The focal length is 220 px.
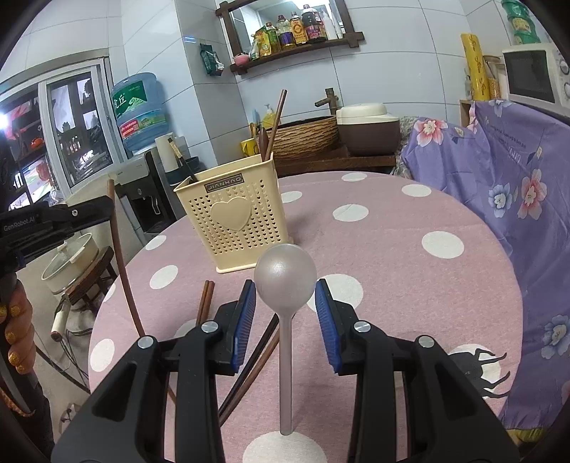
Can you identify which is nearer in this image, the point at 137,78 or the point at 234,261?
the point at 234,261

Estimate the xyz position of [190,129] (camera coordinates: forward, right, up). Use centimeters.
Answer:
(94.9, -47.8, 50.8)

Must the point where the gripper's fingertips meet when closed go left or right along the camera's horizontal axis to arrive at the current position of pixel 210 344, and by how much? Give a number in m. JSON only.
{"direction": "left", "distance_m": 0.029}

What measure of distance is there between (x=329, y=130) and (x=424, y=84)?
26.59 inches

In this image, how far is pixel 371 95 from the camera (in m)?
0.947

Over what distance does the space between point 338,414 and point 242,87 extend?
1467mm

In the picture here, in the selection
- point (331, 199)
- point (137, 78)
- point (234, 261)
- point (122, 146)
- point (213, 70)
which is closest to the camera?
point (234, 261)

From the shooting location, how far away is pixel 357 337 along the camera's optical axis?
7.2 cm

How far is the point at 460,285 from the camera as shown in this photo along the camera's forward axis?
20.1cm

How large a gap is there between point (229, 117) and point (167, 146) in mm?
435

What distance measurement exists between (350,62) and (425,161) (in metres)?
0.720

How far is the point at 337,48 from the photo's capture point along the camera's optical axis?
2.770ft

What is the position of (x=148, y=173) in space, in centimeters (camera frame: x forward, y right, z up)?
(81.1, -60.7, 24.7)

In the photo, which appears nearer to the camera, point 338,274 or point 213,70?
point 338,274

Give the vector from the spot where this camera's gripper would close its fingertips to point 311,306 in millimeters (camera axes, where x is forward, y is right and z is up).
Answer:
(122, 30, -55)

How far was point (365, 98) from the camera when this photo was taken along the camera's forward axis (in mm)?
968

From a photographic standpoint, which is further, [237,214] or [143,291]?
[143,291]

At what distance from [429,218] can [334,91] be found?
993 millimetres

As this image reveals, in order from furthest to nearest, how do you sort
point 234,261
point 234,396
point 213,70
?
1. point 213,70
2. point 234,261
3. point 234,396

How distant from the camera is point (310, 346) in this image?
0.205 metres

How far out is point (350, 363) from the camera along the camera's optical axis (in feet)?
0.208

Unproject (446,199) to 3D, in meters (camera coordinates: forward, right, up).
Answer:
(0.366, 0.336, 0.062)

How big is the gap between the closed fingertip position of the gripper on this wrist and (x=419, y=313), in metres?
0.170

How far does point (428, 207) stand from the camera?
1.185 feet

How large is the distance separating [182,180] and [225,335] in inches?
37.83

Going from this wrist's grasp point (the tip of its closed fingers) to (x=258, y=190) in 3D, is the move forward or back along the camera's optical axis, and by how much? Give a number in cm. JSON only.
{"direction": "forward", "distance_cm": 14.8}

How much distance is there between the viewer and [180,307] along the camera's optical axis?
0.969 feet
